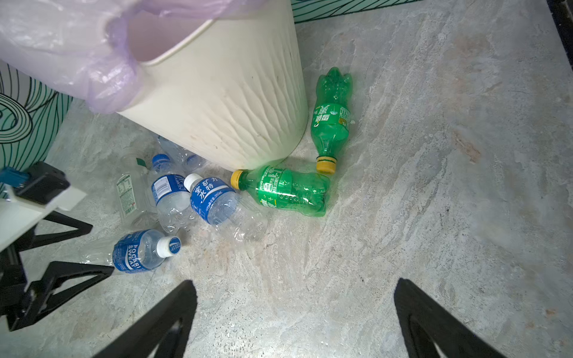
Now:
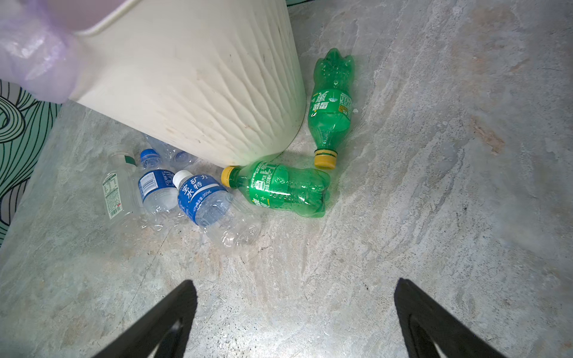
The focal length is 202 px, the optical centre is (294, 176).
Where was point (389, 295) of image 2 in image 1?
[381, 286]
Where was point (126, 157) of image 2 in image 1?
[138, 159]
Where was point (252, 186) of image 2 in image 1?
[261, 188]
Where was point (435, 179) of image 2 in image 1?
[422, 184]
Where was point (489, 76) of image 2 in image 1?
[468, 95]
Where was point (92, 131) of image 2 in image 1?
[101, 134]
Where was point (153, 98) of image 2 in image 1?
[187, 111]
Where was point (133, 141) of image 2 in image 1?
[142, 144]
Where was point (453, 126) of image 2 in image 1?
[437, 138]
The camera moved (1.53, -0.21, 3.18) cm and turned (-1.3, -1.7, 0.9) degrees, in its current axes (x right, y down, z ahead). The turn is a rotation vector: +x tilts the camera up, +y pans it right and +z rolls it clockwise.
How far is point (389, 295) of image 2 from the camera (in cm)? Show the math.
Same point in image 1: (381, 286)
Lens distortion: small, but non-square pixels can throw off triangulation
Estimated depth ≈ 24.3 cm
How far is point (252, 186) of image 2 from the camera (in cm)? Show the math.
Same point in image 1: (261, 188)
Lens distortion: small
Without the rotation = (261, 188) rotated by (1.3, 1.7, -0.9) degrees = (267, 184)
Shift in x = 267 - 252 = 15 px
Pixels from centre = 267 - 294 = -27 px
Depth = (focal length · move right - pixels from centre · move ahead) / shift = (202 · 1.53 - (-27) · 3.18) / 15 = (309.06 - (-85.86)) / 15 = 394.92 / 15 = 26.3 cm
